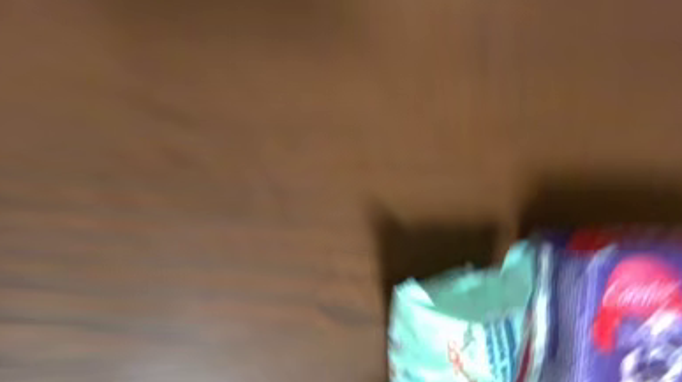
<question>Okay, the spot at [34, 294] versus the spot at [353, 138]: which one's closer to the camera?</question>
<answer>the spot at [34, 294]</answer>
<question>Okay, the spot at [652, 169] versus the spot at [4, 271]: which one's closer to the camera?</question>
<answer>the spot at [4, 271]</answer>
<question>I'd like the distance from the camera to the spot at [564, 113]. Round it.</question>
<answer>~0.31 metres</answer>
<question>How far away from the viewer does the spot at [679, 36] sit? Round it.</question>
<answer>~0.33 metres</answer>
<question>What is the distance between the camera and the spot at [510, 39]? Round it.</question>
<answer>~0.30 metres</answer>
